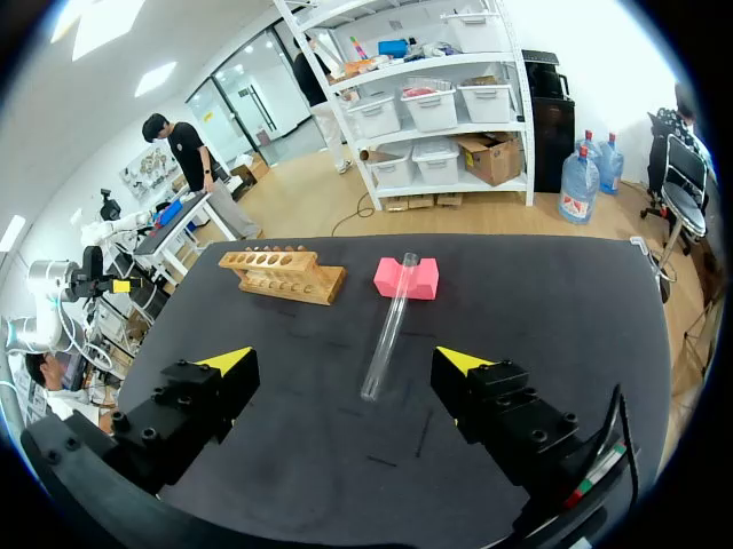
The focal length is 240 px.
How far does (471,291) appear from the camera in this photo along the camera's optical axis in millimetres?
297

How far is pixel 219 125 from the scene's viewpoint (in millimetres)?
3796

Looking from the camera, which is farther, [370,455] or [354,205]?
[354,205]

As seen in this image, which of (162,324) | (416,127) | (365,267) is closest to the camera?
(365,267)

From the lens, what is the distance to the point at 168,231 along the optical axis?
1380mm

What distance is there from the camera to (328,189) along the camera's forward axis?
2464 millimetres

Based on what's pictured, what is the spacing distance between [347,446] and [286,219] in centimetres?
236.7

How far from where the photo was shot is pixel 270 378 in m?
0.319

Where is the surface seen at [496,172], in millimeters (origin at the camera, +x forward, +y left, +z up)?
(1212, -885, 579)

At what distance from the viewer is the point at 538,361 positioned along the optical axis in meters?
0.197

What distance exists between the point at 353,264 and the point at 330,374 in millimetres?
191

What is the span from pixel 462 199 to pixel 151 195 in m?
4.544

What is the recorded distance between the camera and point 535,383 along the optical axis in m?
0.183

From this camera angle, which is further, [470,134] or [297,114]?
[297,114]

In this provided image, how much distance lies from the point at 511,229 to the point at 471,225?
26.6 centimetres

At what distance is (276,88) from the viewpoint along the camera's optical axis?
3.521 m

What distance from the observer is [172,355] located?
0.436 meters

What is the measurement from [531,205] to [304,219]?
1.936 meters

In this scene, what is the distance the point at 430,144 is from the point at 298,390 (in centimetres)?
163.4

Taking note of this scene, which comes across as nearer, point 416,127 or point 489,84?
point 489,84

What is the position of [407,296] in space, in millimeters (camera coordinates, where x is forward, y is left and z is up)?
(321, -75, -41)

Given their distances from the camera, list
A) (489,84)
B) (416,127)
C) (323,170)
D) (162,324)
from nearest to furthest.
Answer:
(162,324) → (489,84) → (416,127) → (323,170)

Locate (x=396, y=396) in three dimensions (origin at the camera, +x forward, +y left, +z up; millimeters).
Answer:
(244, -51, -148)
